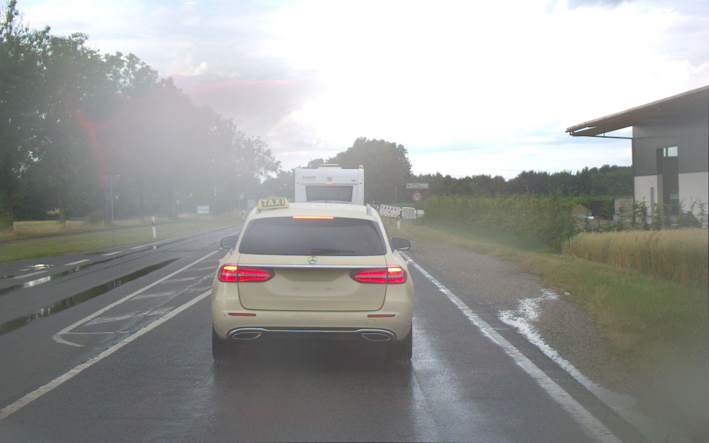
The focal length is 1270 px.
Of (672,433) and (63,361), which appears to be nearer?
(672,433)

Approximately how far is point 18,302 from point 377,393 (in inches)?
431

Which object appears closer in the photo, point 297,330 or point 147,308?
point 297,330

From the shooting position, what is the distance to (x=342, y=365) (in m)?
10.7

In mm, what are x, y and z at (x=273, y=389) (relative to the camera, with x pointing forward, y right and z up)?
(10218, -638, -1386)

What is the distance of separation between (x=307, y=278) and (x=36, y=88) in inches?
1964

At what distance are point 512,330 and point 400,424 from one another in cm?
624

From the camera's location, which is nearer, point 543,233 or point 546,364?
point 546,364

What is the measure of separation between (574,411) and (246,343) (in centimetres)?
293

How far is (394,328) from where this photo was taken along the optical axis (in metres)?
10.6

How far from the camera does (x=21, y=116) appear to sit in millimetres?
55936

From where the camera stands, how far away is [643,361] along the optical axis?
11321 millimetres

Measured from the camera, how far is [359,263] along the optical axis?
420 inches

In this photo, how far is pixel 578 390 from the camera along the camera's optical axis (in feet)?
33.3

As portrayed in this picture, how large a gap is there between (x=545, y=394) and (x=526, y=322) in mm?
6288

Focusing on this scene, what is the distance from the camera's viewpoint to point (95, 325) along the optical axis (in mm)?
15343

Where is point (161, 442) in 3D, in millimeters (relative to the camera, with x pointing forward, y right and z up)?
(7894, -1190, -1395)

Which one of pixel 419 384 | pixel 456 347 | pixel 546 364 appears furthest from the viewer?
pixel 456 347

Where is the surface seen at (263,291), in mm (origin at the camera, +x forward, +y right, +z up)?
(10644, -744, -621)

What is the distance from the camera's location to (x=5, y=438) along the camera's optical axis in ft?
26.3

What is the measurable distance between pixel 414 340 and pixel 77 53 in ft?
205

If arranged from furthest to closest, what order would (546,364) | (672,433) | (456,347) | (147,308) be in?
(147,308) → (456,347) → (546,364) → (672,433)

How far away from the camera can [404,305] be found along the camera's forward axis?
34.9 ft
